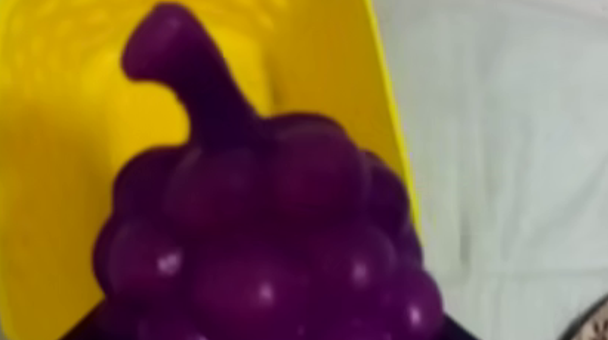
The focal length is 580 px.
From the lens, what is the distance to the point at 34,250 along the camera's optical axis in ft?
0.81

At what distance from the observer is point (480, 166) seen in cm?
38.8

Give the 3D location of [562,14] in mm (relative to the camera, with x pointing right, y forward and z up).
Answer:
(220, 435, 132)

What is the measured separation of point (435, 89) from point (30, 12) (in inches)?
10.60

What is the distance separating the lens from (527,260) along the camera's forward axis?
0.38 m

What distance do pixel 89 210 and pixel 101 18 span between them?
0.384ft

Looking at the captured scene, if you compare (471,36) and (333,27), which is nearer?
(333,27)

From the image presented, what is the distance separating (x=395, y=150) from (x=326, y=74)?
7.6 cm

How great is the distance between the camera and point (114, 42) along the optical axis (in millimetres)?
348

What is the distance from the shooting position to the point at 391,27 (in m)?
0.40

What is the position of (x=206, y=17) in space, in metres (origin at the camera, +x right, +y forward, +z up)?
(-0.062, 0.358, 0.099)

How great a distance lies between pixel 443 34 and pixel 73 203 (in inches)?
11.11

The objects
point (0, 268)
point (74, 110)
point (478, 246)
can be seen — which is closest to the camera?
point (0, 268)

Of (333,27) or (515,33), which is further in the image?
(515,33)

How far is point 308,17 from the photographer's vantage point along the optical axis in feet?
1.06

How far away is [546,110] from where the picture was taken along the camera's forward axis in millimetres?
409

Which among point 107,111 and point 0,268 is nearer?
point 0,268

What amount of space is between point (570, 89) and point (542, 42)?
4.3 centimetres

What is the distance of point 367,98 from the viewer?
279 mm

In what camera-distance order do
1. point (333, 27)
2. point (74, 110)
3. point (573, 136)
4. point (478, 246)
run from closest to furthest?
point (333, 27)
point (74, 110)
point (478, 246)
point (573, 136)

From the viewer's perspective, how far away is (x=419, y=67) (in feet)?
1.31

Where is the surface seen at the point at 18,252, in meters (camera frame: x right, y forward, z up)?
(-0.125, 0.227, -0.035)

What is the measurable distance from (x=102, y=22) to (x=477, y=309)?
0.993 feet
